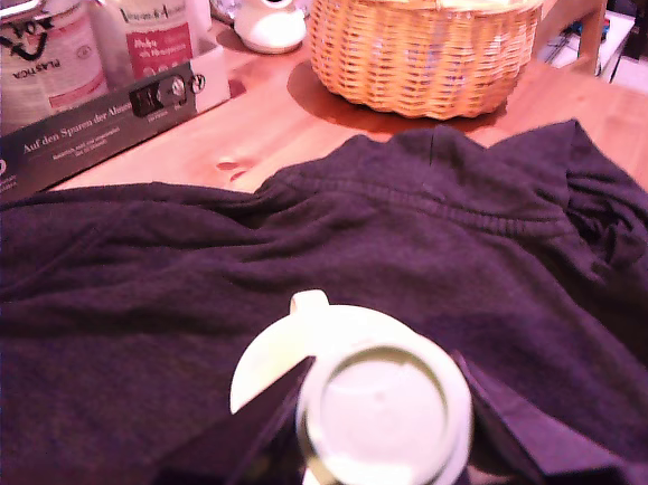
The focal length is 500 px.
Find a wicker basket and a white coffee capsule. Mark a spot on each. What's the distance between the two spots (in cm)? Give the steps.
Wicker basket: at (421, 48), depth ≈ 44.4 cm
White coffee capsule: at (382, 419), depth ≈ 9.8 cm
Gap in the image plane ≈ 22.1 cm
Depth gap = 44.4 - 9.8 = 34.6 cm
Total distance = √(gap in the image plane² + depth gap²) = √(22.1² + 34.6²) = 41.1 cm
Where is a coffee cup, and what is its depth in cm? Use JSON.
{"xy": [260, 364], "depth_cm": 19.7}
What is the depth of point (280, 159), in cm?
44.3
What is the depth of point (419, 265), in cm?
30.9
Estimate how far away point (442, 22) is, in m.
0.429
